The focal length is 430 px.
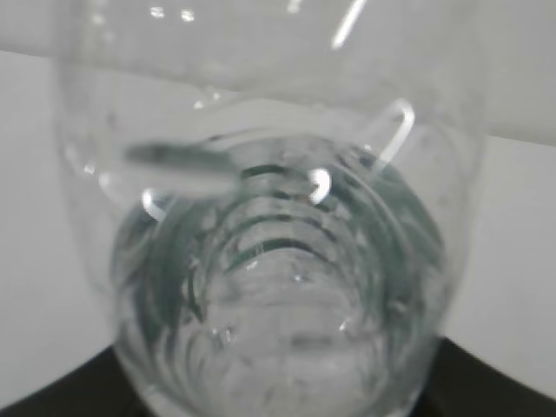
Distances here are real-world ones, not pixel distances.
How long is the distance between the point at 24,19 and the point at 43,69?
0.228ft

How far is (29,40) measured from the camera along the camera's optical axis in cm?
50.2

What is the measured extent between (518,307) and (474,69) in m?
0.26

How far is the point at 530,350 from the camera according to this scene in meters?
0.23

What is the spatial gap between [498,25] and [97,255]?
39.8 centimetres

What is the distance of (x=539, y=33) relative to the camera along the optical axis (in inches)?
15.80

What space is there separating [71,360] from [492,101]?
0.43 metres

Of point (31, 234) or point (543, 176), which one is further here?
point (543, 176)

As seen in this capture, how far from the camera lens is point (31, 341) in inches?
8.45

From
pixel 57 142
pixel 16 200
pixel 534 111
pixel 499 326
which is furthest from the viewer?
pixel 534 111

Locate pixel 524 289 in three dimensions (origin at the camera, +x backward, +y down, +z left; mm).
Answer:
(-269, 61, -153)

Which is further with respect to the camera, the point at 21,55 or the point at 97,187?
the point at 21,55

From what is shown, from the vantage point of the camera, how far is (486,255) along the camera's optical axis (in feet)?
0.96

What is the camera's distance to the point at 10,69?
467mm

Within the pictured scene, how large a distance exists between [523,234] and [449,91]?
0.576ft

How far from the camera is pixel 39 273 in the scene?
249 mm

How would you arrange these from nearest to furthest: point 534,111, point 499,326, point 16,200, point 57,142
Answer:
point 499,326
point 16,200
point 57,142
point 534,111

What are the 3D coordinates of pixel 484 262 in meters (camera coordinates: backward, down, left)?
(-0.286, 0.047, -0.136)

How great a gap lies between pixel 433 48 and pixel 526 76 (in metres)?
0.10

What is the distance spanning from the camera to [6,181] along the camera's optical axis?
0.32 metres

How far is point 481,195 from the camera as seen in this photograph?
350mm

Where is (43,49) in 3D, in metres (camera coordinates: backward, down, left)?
(-0.506, -0.169, 0.279)
